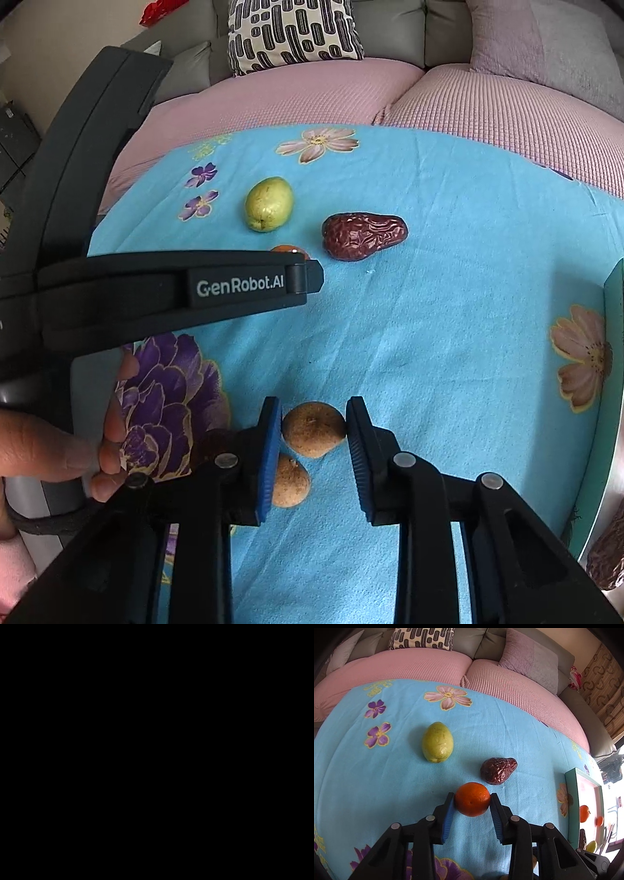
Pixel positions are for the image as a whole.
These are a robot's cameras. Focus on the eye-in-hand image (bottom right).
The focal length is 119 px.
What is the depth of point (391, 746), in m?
0.126
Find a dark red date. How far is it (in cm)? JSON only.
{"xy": [498, 771], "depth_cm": 13.3}
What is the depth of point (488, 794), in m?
0.113
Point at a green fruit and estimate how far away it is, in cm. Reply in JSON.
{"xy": [437, 741], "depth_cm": 12.2}
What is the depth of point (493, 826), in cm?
12.5
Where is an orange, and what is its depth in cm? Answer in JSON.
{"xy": [472, 799], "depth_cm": 10.7}
